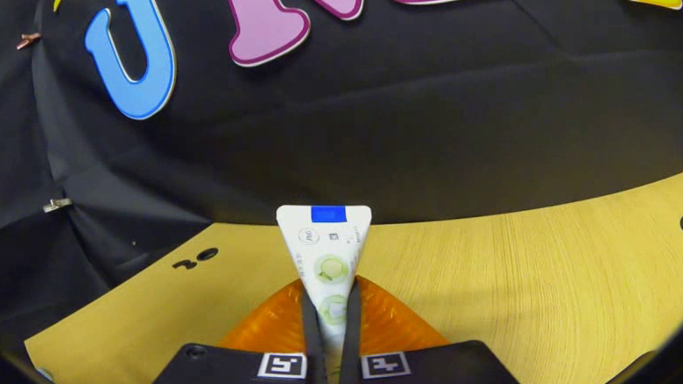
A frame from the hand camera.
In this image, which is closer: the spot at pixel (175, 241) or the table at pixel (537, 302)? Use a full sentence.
Looking at the spot at pixel (175, 241) and the table at pixel (537, 302), the camera sits closer to the table at pixel (537, 302).

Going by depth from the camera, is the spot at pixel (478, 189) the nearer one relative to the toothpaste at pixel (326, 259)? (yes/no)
No.

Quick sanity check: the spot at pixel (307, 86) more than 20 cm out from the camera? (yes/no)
Yes.

